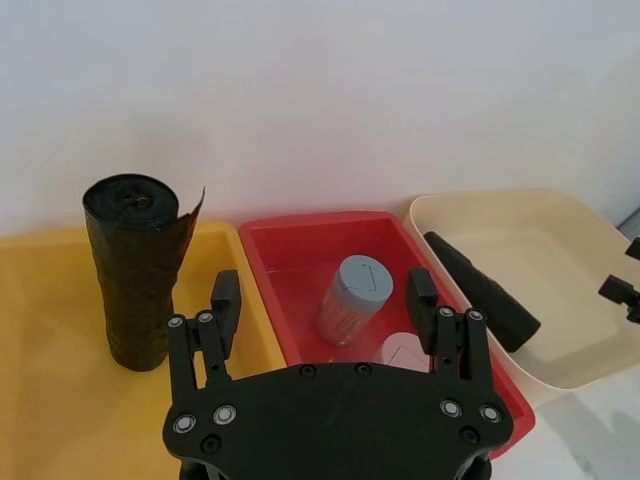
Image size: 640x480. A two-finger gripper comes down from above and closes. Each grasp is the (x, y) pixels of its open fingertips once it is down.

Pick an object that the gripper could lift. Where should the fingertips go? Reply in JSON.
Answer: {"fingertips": [[321, 276], [388, 317]]}

